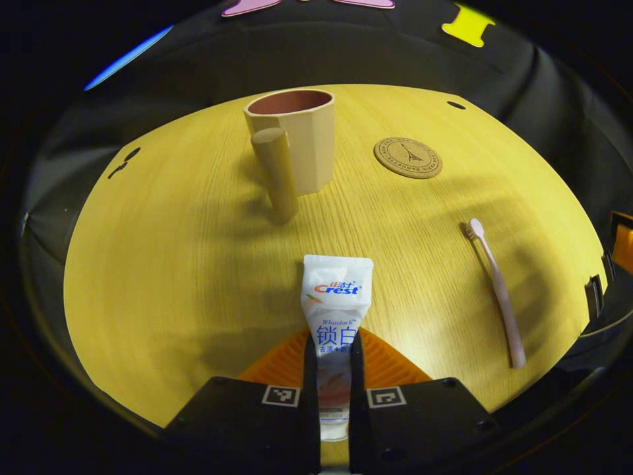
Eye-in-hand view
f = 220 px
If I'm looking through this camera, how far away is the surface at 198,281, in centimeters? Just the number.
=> 17.2
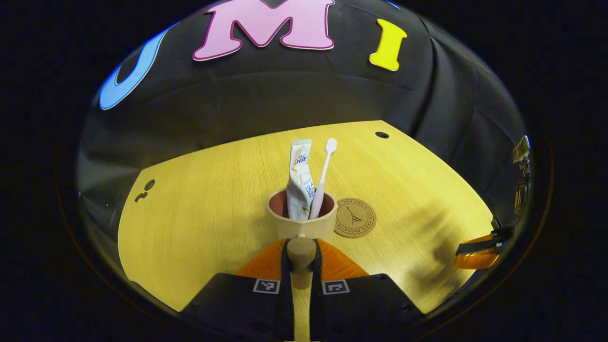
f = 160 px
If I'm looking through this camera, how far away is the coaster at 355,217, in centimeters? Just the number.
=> 25.1
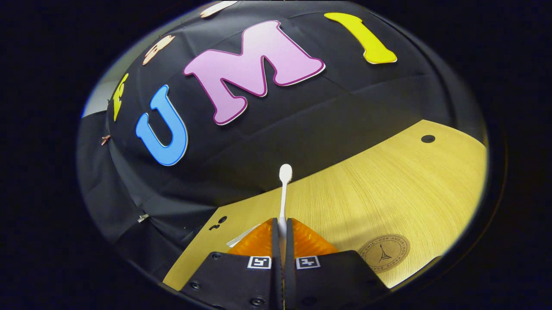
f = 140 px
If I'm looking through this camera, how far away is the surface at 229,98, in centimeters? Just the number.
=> 35.3
